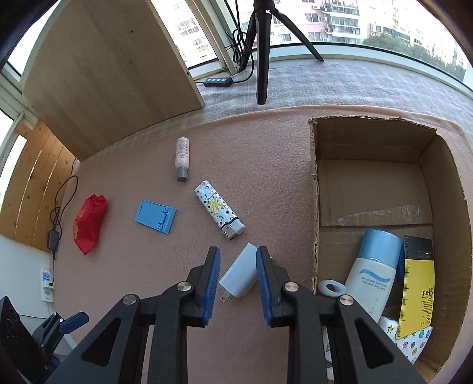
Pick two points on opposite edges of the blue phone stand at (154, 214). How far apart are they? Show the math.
Real span ~ 3.7 cm
Edge pixels: (150, 228), (159, 203)
Apparent span = sqrt((159 - 150)**2 + (228 - 203)**2) = 27 px
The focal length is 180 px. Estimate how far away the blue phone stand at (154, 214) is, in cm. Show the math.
Distance from the camera = focal length * real span / apparent span = 180 * 3.7 / 27 = 24.7 cm
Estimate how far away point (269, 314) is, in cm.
6.8
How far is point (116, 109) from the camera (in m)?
0.303
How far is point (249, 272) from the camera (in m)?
0.149
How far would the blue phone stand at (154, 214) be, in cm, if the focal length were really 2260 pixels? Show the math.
Distance from the camera = focal length * real span / apparent span = 2260 * 3.7 / 27 = 309.7 cm
